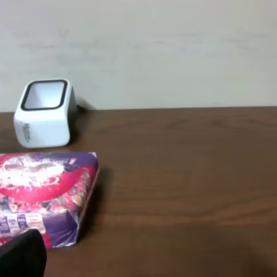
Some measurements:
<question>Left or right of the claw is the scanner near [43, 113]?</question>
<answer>left</answer>
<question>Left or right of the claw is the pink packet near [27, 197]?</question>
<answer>left</answer>
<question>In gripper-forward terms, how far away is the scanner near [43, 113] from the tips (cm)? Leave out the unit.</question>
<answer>36.0</answer>
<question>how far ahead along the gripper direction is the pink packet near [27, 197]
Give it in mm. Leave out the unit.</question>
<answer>160</answer>
